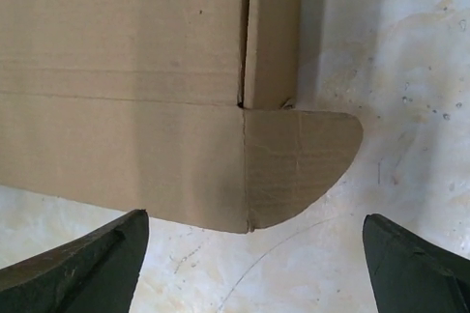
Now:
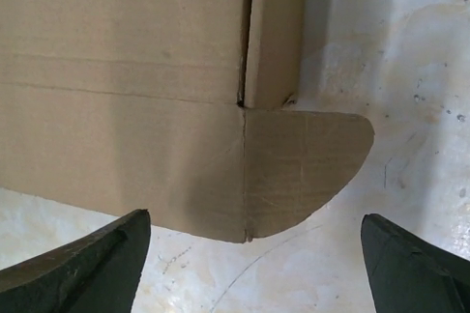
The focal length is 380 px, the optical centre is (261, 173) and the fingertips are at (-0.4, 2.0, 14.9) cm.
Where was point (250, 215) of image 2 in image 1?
[251, 207]
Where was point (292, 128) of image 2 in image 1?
[287, 126]
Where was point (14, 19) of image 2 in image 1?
[42, 38]
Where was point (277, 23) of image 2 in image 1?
[272, 34]
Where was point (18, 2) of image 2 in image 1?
[46, 23]
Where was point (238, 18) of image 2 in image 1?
[237, 30]
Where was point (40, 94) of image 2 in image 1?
[64, 103]
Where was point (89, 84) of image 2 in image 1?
[107, 92]
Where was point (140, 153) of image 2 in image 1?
[152, 152]
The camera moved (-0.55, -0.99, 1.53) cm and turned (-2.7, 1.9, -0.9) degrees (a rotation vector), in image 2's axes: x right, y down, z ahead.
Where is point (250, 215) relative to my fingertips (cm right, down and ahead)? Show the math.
In image 1: (251, 207)
Lens distortion: small
Corrected for the turn = (251, 207) rotated by (2.7, -1.9, 0.9) degrees = (238, 189)
Parallax in y = 189 - 215 = -26 px
Pixels from centre = 189 - 173 = 16 px
Depth = (focal length × move down - pixels from centre × move ahead) / parallax = (380 × (-0.99) - 16 × 1.53) / (-26) = (-376.2 - 24.48) / (-26) = -400.68 / (-26) = 15.4 cm
Right of the camera = (x - centre x) × depth / focal length = (250 - 261) × 15.4 / 380 = -0.4 cm
Down from the camera = (y - centre y) × depth / focal length = (215 - 173) × 15.4 / 380 = 1.7 cm
Offset = (right, down, depth) - fingertips = (-0.4, 1.7, 15.4) - (-0.4, 2.0, 14.9) = (0.0, -0.3, 0.5) cm
If I closed now, would that point be between the fingertips? maybe
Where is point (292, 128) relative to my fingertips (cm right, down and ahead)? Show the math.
In image 1: (287, 126)
Lens distortion: small
Corrected for the turn = (287, 126) rotated by (2.7, -1.9, 0.9) degrees = (275, 108)
Parallax in y = 108 - 128 = -20 px
Pixels from centre = 108 - 173 = -65 px
Depth = (focal length × move down - pixels from centre × move ahead) / parallax = (380 × (-0.99) - (-65) × 1.53) / (-20) = (-376.2 - (-99.45)) / (-20) = -276.75 / (-20) = 13.8 cm
Right of the camera = (x - centre x) × depth / focal length = (292 - 261) × 13.8 / 380 = 1.1 cm
Down from the camera = (y - centre y) × depth / focal length = (128 - 173) × 13.8 / 380 = -1.6 cm
Offset = (right, down, depth) - fingertips = (1.1, -1.6, 13.8) - (-0.4, 2.0, 14.9) = (1.5, -3.6, -1.1) cm
If I closed now, would that point be between the fingertips? no
